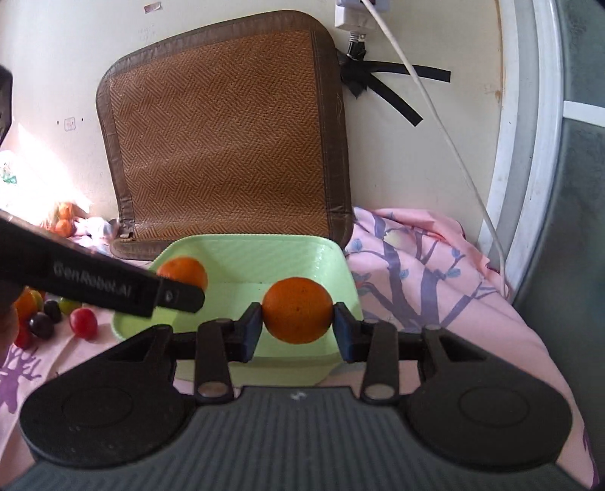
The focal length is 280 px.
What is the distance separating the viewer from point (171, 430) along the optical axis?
4.1cm

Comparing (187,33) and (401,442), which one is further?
(187,33)

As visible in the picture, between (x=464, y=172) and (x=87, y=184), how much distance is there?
0.603 m

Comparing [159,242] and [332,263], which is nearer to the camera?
[332,263]

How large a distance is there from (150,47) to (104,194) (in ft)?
0.903

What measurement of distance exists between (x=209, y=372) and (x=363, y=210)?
0.358 metres

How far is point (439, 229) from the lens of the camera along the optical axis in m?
0.371

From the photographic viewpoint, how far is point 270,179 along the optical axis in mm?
384

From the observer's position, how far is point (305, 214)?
0.404 meters

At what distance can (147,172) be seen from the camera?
0.392 meters

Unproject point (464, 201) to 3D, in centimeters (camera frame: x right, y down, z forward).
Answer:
(27.6, -6.9, 40.2)

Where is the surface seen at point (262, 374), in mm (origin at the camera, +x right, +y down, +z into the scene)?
(-21, 79, 156)

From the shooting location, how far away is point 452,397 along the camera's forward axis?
0.162ft

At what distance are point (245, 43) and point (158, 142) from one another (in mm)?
194

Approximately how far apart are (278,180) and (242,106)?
11.6 centimetres

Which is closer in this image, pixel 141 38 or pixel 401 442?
pixel 401 442

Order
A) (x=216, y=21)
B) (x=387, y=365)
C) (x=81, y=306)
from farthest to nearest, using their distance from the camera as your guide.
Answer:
1. (x=216, y=21)
2. (x=81, y=306)
3. (x=387, y=365)

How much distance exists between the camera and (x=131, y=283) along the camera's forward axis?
0.098 metres

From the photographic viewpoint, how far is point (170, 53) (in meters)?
0.310

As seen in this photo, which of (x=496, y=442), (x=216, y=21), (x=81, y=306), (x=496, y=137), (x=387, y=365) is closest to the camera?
(x=496, y=442)

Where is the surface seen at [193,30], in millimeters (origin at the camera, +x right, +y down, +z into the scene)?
(-150, -307, 301)

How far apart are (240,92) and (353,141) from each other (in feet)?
0.563

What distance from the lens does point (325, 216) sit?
401 mm
